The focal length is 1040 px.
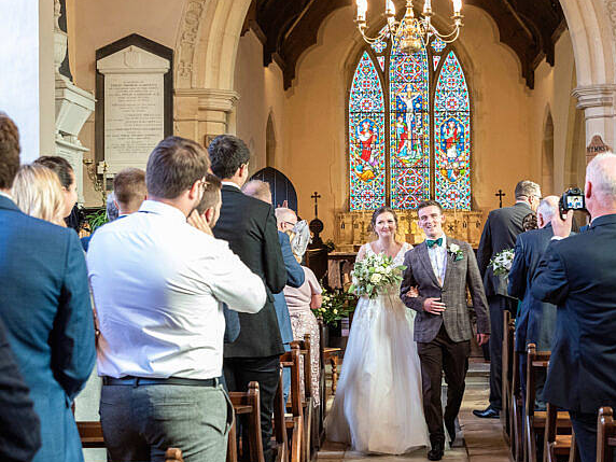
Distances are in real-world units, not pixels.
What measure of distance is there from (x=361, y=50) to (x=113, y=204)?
1530cm

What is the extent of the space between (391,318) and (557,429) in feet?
6.47

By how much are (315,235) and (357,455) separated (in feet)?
35.1

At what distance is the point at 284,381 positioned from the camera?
5.09 m

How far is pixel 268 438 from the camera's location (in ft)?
13.2

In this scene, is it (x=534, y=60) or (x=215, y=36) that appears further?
(x=534, y=60)

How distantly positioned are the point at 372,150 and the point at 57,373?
54.9ft

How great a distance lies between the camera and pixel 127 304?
2663mm

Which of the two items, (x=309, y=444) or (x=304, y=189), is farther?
(x=304, y=189)

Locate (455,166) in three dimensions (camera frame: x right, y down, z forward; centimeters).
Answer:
(264, -116, 1861)

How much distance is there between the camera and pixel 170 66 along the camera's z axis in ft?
32.3

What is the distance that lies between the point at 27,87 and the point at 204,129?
9.06 ft

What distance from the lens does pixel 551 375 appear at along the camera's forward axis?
331cm

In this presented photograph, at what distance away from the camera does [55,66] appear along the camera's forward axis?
8087 millimetres

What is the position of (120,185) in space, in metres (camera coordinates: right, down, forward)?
(-0.65, -0.16, 3.67)

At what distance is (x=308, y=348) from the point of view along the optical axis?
5396 mm

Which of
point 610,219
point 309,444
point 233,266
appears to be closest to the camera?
point 233,266

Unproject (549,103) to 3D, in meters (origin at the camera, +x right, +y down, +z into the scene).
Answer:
(3.76, -1.98, 16.07)

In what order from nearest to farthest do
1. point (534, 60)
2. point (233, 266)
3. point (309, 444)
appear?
point (233, 266)
point (309, 444)
point (534, 60)

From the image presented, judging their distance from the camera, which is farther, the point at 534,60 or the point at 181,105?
the point at 534,60

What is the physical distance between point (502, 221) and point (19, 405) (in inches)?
210

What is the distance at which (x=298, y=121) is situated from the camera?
18.8 m

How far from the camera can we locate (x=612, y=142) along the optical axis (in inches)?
374
